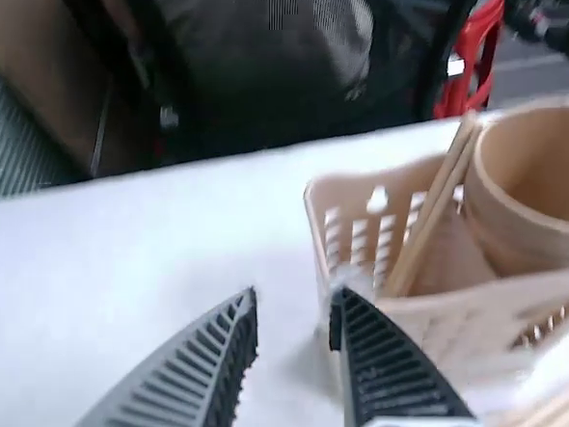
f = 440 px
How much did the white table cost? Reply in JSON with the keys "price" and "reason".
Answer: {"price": null, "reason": "The photo doesn't show what the table cost."}
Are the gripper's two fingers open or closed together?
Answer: The gripper's fingers are open, with a gap between them.
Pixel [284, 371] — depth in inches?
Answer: 12 in
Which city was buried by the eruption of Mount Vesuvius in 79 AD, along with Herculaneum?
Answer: Pompeii was buried by that eruption along with Herculaneum.
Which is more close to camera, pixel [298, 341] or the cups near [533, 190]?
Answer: the cups near [533, 190]
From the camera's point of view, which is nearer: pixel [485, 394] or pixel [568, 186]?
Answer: pixel [568, 186]
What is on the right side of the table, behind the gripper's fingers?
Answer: It is a beige plastic basket with slots in its sides.
